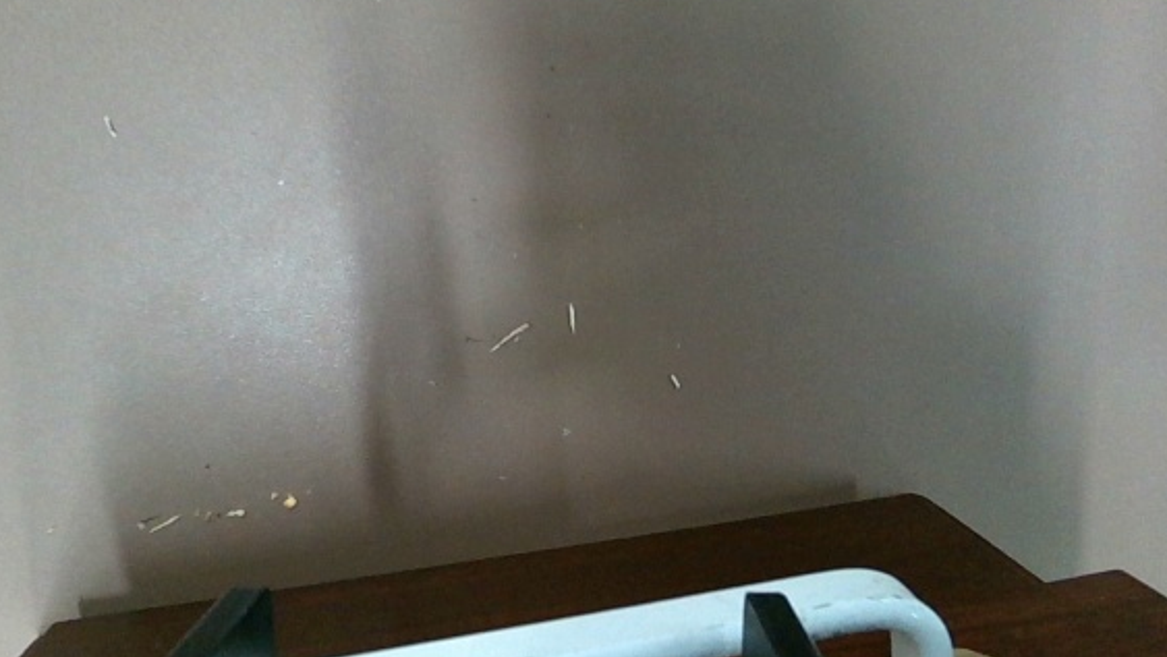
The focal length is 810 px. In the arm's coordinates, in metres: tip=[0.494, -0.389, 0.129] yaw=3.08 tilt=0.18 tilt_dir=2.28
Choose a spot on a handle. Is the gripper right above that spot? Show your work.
Handle: at (593, 653)
Going straight down, the gripper lands at: (482, 399)
Offset right in the picture ≈ 0.018 m
Offset up in the picture ≈ -0.011 m
Picture right, in the arm's axes = (cos(yaw), sin(yaw)) = (cos(3.08), sin(3.08)) = (-0.998, 0.062)
Picture up, in the arm's axes = (-sin(yaw), cos(yaw)) = (-0.062, -0.998)
Move = offset right × picture right + offset up × picture up = 0.018 × (-0.998, 0.062) + (-0.011) × (-0.062, -0.998) = (-0.017, 0.012) m
Goal = tip + move = (0.494, -0.389) + (-0.017, 0.012) = (0.477, -0.377) m
Length of the move = √((-0.017)² + 0.012²) = 0.021 m
Lined up (within 0.02 m)? 0.021 ≥ 0.02, so no
